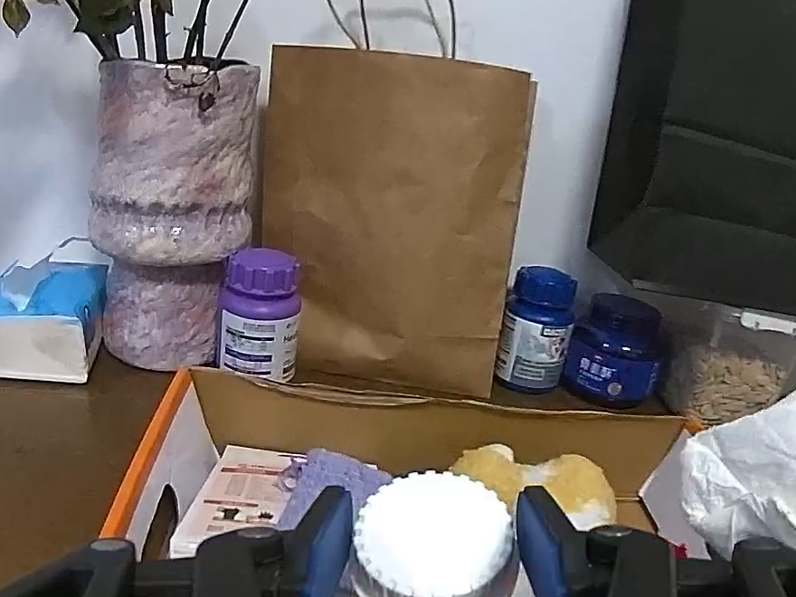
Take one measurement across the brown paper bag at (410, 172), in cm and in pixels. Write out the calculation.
True size: about 20.6 cm
Opposite edges: (264, 152), (520, 188)
Apparent size = sqrt((520 - 264)^2 + (188 - 152)^2) = 259 px
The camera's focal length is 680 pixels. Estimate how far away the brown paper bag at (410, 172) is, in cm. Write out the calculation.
Distance from the camera = focal length * true size / apparent size = 680 * 20.6 / 259 = 54.1 cm
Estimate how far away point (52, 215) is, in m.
0.563
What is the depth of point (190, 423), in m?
0.362
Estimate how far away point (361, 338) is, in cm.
54.2
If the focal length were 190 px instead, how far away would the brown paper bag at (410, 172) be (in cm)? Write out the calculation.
Distance from the camera = focal length * true size / apparent size = 190 * 20.6 / 259 = 15.1 cm
